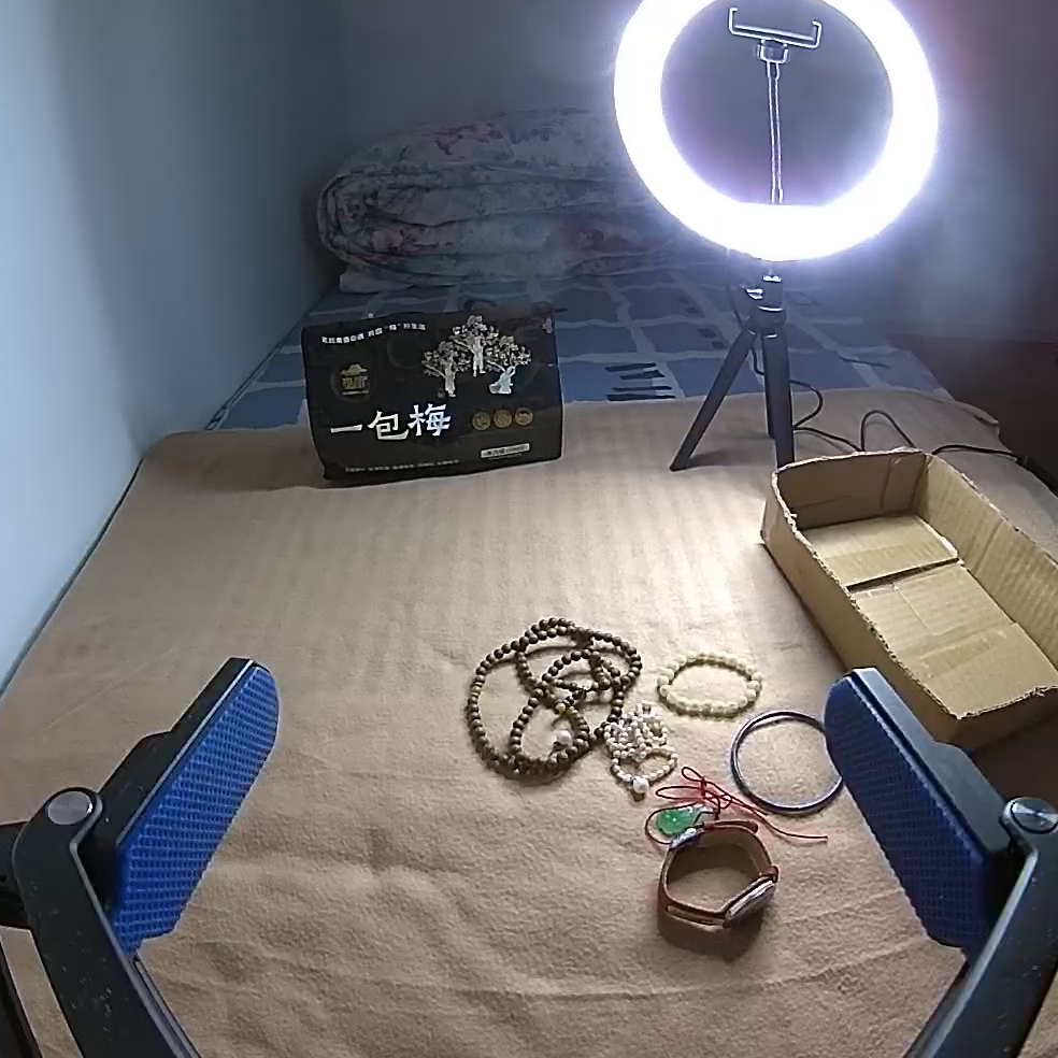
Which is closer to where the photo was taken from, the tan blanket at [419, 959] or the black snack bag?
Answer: Going with the tan blanket.
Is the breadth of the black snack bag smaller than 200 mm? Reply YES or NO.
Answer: YES
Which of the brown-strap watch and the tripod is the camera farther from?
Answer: The more distant is the tripod.
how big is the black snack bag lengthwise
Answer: It's about 235 mm long.
